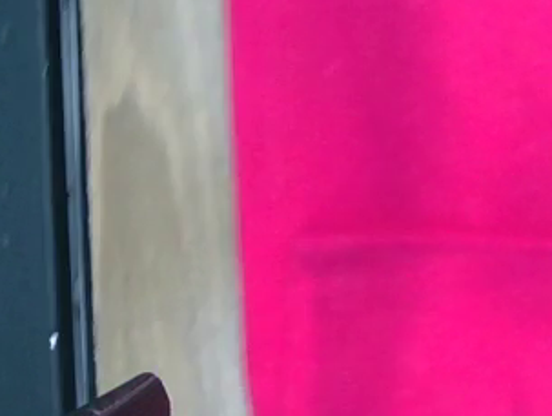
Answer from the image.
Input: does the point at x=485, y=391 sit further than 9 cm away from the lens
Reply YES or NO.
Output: YES.
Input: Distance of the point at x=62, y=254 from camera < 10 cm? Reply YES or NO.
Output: NO.
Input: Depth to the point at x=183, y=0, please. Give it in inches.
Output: It's 9.5 in away.
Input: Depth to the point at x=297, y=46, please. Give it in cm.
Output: Close to 23.1 cm.
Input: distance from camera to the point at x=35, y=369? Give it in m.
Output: The point at x=35, y=369 sits about 0.253 m away.
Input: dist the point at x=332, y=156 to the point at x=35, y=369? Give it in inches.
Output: Around 4.9 in, point to point.
